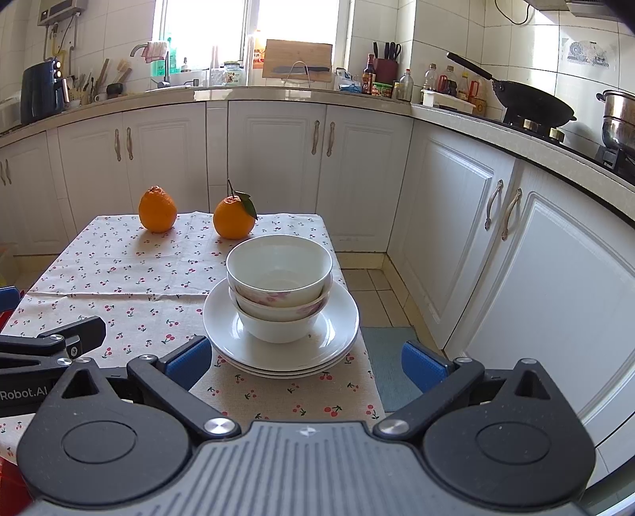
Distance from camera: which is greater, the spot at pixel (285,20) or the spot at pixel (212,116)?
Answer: The spot at pixel (285,20)
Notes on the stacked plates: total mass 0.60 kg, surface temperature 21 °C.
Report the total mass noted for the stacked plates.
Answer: 0.60 kg
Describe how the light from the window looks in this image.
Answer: Very bright and overexposed
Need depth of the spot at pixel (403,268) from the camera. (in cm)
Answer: Approx. 128.8 cm
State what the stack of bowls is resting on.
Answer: The stack of bowls is resting on a stack of white plates.
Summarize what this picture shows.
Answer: A robot gripper faces a small table with a floral cloth, two orange fruits and stacked white dishes, in a kitchen with white cabinets.
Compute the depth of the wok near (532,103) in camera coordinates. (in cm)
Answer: Approx. 59.4 cm
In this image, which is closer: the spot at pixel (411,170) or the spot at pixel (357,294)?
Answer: The spot at pixel (411,170)
